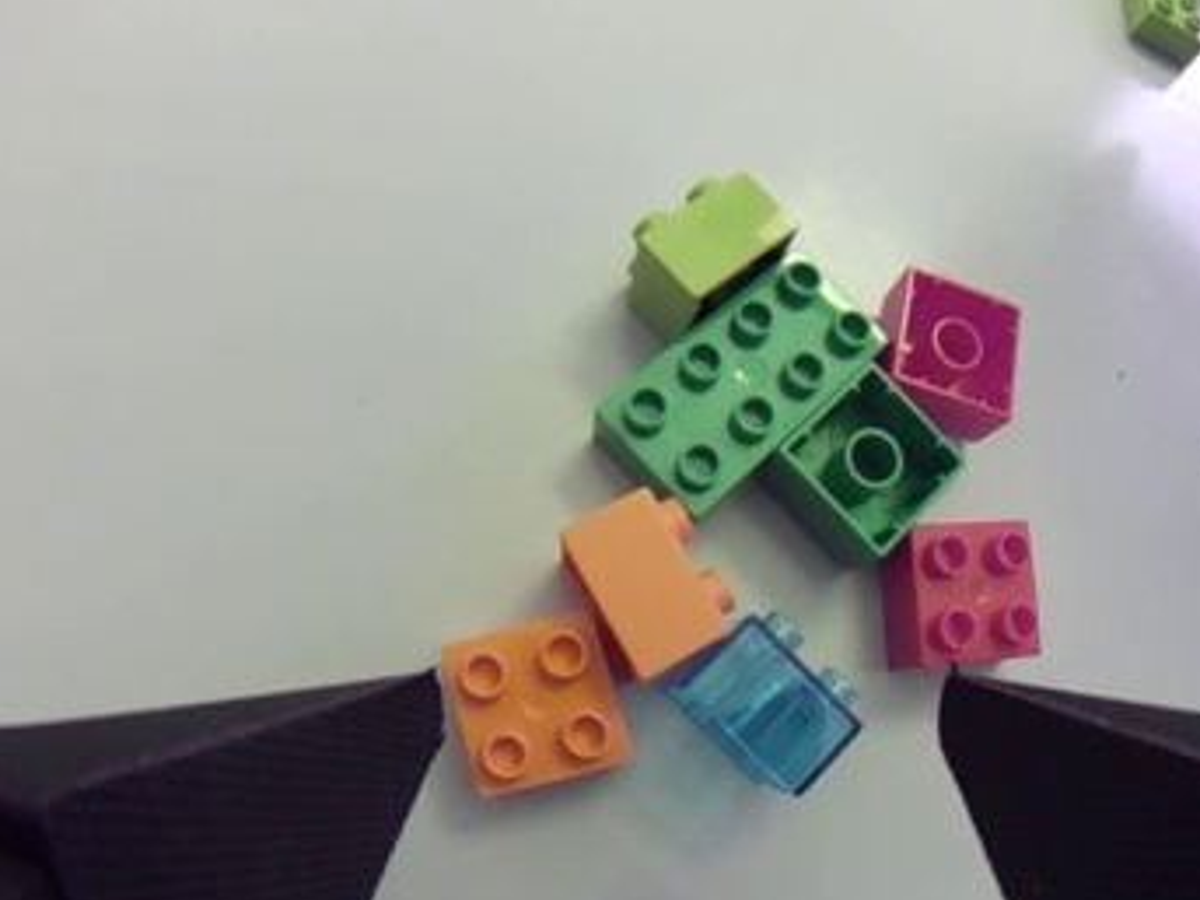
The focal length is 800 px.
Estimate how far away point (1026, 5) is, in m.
0.247
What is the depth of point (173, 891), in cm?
5.2
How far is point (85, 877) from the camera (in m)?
0.042
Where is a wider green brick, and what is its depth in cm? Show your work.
Location: (757, 369)
Edges: (689, 330), (783, 438)
Span in pixels = sqrt((783 - 689)^2 + (438 - 330)^2) = 143 px
Real span ≈ 3.1 cm
Distance = focal length * real span / span in pixels = 800 * 3.1 / 143 = 17.3 cm
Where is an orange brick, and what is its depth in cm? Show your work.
Location: (523, 674)
Edges: (515, 626), (553, 779)
Span in pixels = sqrt((553 - 515)^2 + (779 - 626)^2) = 158 px
Real span ≈ 3.1 cm
Distance = focal length * real span / span in pixels = 800 * 3.1 / 158 = 15.7 cm
